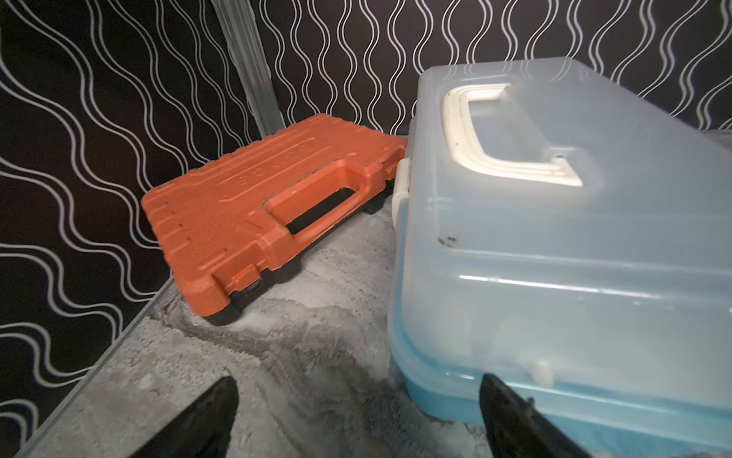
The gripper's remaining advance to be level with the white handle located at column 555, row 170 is 60 mm.
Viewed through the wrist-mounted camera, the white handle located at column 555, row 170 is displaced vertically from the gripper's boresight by 50 mm up.
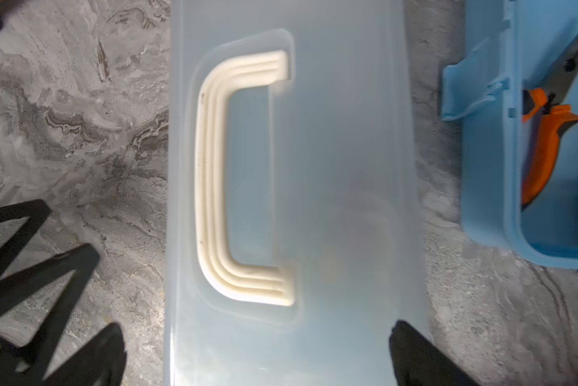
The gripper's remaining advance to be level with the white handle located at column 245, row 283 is 62 mm.
